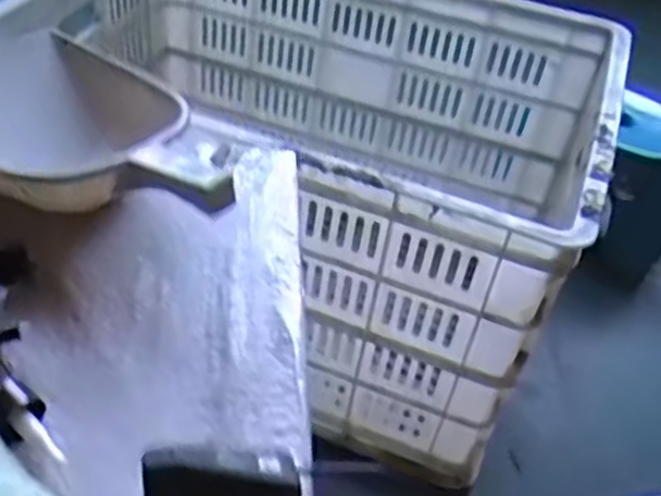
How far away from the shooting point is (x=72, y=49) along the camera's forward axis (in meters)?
0.711

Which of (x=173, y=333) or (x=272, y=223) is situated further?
(x=272, y=223)

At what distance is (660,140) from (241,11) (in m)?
0.725

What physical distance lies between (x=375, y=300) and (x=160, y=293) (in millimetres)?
313

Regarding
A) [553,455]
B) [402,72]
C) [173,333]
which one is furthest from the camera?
[553,455]

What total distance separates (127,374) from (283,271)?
146 millimetres

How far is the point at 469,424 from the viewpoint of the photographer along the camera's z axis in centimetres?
88.6

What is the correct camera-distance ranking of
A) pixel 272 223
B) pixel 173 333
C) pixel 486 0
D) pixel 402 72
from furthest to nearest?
pixel 402 72, pixel 486 0, pixel 272 223, pixel 173 333

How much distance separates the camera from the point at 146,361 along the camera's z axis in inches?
19.71

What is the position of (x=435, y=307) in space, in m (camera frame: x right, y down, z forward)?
(0.105, 0.059, 0.791)

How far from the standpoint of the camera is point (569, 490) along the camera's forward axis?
1307mm

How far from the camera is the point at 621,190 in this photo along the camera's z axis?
1301 millimetres

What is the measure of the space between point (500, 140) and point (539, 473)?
532mm

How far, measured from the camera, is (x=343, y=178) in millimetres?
718

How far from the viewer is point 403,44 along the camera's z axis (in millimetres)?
1121

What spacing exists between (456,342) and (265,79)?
0.612 meters

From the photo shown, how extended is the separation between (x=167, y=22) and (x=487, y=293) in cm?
72.7

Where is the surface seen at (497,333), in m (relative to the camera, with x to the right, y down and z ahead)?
(0.163, 0.084, 0.777)

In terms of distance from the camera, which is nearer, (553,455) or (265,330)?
(265,330)

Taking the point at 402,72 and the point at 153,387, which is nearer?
the point at 153,387

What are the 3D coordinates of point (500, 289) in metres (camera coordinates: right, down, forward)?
(0.158, 0.039, 0.739)

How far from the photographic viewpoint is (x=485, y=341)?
2.586ft

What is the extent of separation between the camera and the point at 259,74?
1.241 m
